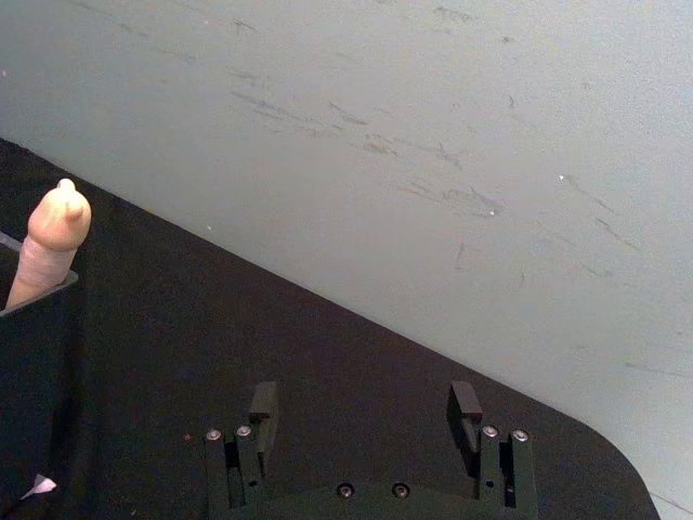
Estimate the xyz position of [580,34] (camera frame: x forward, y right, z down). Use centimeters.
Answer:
(31.7, 17.7, -17.0)

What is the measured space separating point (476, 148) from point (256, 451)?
0.315 meters

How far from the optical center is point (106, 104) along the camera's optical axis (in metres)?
0.450

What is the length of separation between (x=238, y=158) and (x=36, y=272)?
30.3cm

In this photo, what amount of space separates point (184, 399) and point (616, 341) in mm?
376

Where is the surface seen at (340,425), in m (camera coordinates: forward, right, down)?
(0.319, -0.003, 0.124)

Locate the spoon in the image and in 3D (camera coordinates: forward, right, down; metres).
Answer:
(54, 234), at (0.140, -0.096, -0.009)

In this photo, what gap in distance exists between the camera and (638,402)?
15.99 inches

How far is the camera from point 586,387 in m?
0.415

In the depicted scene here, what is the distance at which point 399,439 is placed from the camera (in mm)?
327

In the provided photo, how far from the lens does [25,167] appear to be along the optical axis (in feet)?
1.500

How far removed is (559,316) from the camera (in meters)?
0.398

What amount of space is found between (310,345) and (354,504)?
0.281m

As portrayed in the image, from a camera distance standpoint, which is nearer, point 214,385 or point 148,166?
point 214,385

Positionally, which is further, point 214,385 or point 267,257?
point 267,257

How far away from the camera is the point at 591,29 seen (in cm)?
31.4

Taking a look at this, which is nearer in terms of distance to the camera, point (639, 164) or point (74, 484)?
point (74, 484)

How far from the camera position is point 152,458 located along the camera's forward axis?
0.248 metres
